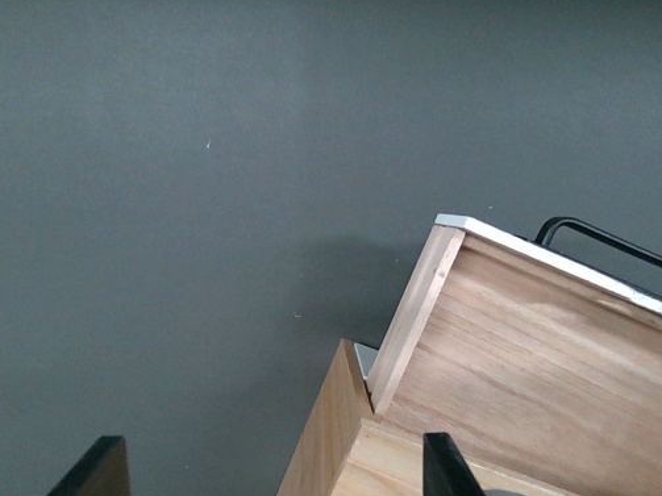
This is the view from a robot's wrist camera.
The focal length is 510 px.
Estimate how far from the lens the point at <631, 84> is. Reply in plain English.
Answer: It's 54.3 centimetres away.
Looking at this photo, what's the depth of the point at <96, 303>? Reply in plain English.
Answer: It's 53.9 centimetres away.
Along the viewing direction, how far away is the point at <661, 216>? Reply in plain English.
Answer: I'd estimate 56.1 centimetres.
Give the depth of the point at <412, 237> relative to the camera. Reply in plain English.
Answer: I'd estimate 55.0 centimetres.
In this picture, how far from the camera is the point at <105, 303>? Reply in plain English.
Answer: It's 54.0 centimetres away.
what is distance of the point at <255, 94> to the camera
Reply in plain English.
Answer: Roughly 52.4 centimetres.
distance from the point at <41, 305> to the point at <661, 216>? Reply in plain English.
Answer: Roughly 67.7 centimetres.
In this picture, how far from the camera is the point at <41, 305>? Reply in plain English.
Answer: That's 53.7 centimetres.
